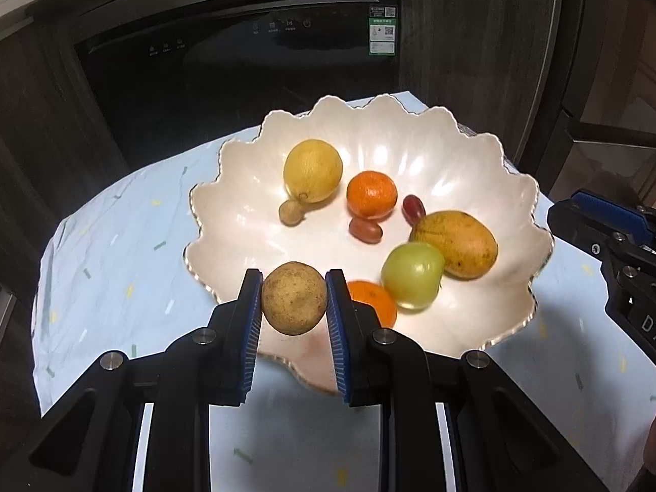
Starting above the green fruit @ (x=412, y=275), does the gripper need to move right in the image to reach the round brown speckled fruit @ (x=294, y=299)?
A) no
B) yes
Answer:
A
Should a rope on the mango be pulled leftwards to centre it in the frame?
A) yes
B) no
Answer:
A
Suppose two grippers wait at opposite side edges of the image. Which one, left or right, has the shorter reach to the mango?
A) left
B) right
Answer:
B
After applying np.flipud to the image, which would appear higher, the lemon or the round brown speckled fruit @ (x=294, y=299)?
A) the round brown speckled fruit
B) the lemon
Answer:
A
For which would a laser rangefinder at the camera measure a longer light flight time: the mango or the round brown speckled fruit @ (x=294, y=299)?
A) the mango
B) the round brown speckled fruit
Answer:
A
